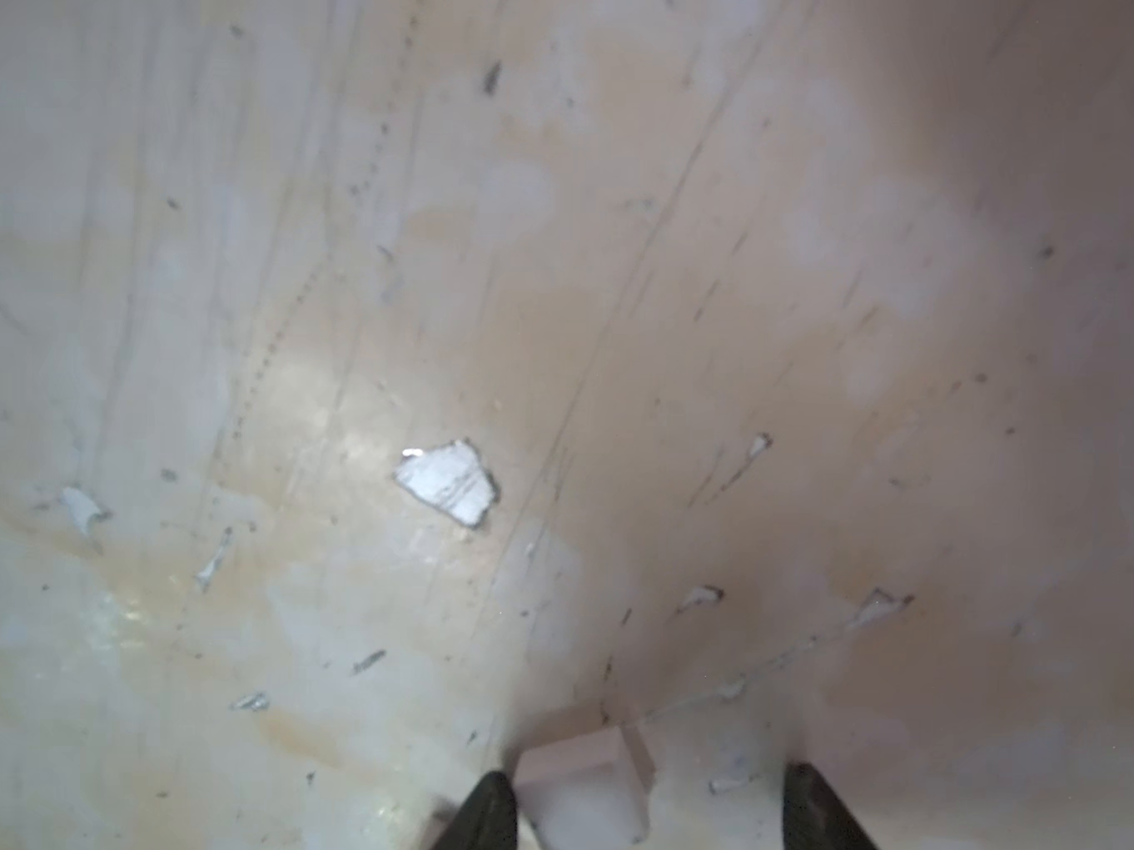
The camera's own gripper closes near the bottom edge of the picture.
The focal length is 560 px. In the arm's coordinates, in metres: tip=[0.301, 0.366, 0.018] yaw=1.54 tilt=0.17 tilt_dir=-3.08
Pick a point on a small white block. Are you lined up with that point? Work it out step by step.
Small white block: at (588, 801)
Going straight down, the gripper lands at: (651, 802)
Gap right in the image ≈ -0.010 m
Gap up in the image ≈ 0.006 m
Image right, in the arm's axes = (cos(yaw), sin(yaw)) = (cos(1.54), sin(1.54)) = (0.031, 1.000)
Image up, in the arm's axes = (-sin(yaw), cos(yaw)) = (-1.000, 0.031)
Move = gap right * image right + gap up * image up = -0.010 * (0.031, 1.000) + 0.006 * (-1.000, 0.031) = (-0.006, -0.010) m
Target = tip + move = (0.301, 0.366) + (-0.006, -0.010) = (0.295, 0.356) m
Length of the move = sqrt((-0.006)^2 + (-0.010)^2) = 0.012 m
Lined up (within 0.02 m)? 0.012 < 0.02, so yes
